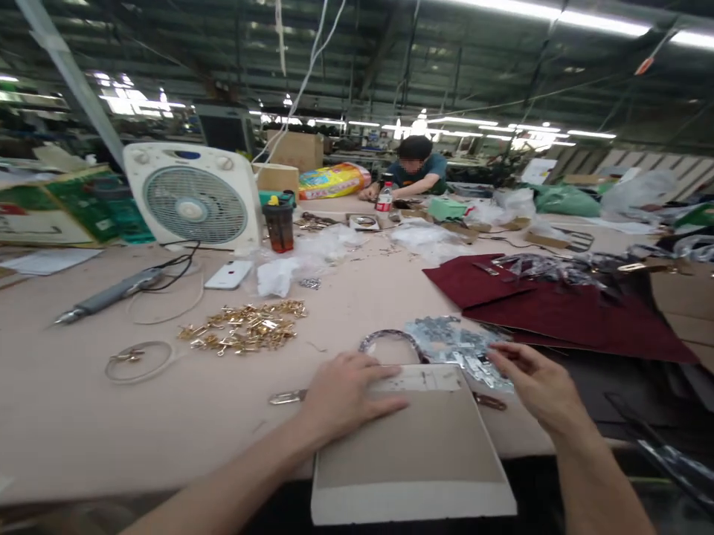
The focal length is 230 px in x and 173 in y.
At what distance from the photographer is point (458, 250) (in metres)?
0.871

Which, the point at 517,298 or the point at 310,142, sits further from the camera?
the point at 310,142

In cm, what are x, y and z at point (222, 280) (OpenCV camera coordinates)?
(-34.2, 4.3, 58.3)

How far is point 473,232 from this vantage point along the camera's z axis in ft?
3.356

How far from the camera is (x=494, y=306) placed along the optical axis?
1.823ft

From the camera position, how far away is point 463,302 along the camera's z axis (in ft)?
1.938

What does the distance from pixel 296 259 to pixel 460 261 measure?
19.81 inches

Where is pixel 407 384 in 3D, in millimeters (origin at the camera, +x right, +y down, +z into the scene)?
(77, 238, 356)

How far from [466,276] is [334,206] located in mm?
930

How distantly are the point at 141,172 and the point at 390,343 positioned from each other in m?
0.802

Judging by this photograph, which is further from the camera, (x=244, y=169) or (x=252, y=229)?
(x=252, y=229)

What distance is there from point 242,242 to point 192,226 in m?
0.147

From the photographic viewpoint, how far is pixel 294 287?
59.1 cm

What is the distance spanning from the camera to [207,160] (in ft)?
1.808

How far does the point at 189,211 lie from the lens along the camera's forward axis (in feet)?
1.972

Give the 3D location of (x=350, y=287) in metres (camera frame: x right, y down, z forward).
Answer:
(-0.017, 0.070, 0.605)

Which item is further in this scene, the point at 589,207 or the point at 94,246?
the point at 589,207

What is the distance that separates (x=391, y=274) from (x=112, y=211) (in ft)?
2.901

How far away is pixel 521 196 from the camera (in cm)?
137.8

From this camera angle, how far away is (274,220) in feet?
2.202

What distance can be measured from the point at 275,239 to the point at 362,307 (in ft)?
1.295

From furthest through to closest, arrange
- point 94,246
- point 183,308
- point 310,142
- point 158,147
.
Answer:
point 310,142 > point 94,246 > point 158,147 > point 183,308

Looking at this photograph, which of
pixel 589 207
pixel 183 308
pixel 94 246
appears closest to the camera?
pixel 183 308
